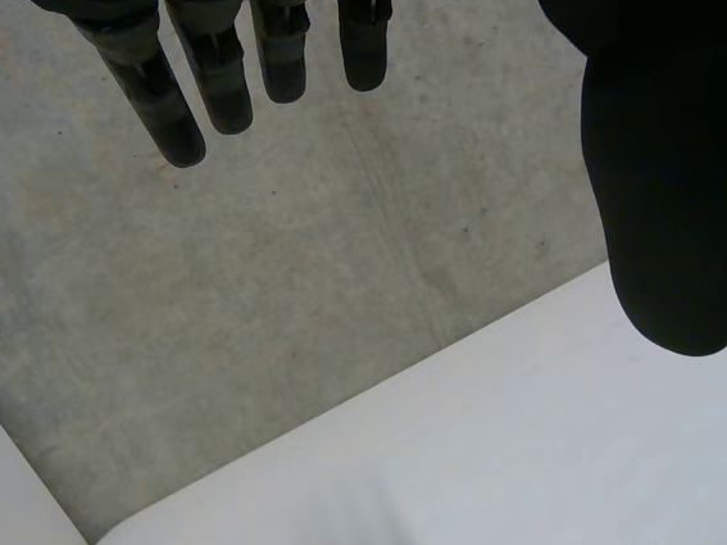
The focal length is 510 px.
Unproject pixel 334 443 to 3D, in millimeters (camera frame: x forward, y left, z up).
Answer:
(656, 38, -223)

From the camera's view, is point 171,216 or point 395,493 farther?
point 171,216

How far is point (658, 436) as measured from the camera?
43.4 cm

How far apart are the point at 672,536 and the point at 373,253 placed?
485mm

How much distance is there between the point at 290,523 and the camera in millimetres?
542

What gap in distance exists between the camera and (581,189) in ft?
2.610

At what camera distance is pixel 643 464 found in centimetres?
41.4

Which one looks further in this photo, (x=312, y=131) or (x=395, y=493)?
(x=312, y=131)

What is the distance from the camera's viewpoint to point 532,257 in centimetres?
79.3

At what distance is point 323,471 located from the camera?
1.993 feet

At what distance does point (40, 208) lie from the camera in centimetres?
62.0

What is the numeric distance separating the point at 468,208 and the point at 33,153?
571 mm

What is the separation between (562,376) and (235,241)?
1.465 feet

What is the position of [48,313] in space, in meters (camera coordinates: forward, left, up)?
(0.641, 0.396, -0.052)

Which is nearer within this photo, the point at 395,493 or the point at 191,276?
the point at 395,493

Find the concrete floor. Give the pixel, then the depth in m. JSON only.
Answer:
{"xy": [291, 249], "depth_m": 0.700}

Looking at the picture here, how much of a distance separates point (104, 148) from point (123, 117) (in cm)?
4.5

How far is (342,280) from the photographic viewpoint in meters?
0.725
